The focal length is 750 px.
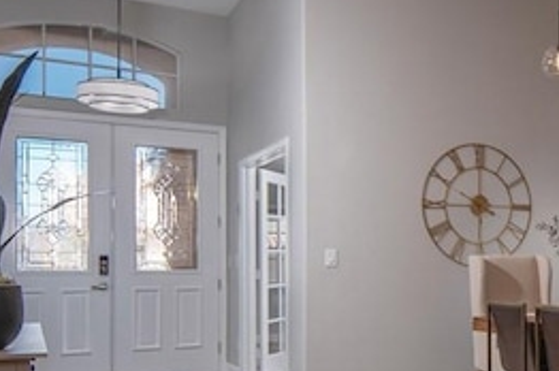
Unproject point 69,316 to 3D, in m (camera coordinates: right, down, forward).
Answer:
(-1.80, 1.14, 7.07)

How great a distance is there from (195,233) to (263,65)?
1.94 meters

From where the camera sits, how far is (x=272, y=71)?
20.6 feet

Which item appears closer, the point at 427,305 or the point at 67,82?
the point at 427,305

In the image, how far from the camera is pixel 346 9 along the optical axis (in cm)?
559

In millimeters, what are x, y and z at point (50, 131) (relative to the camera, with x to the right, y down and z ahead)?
(-2016, -501, 7171)

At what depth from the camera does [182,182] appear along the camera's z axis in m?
7.63

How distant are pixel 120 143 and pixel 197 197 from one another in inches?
34.8

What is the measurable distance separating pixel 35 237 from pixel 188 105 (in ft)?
6.05

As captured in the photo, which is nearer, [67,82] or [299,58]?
[299,58]

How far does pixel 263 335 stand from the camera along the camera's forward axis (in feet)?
22.4

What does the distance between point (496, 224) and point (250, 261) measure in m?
2.21

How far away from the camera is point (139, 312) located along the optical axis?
288 inches

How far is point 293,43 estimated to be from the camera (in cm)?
572

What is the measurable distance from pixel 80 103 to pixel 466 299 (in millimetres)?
3882

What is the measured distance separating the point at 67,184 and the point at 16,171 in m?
0.43

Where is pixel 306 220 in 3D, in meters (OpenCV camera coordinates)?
(0.20, 0.25, 5.40)

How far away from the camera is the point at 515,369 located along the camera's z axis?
4164mm

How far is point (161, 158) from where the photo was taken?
755 cm

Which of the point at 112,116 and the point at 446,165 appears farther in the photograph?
the point at 112,116

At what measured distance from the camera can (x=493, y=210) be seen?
6.03 meters
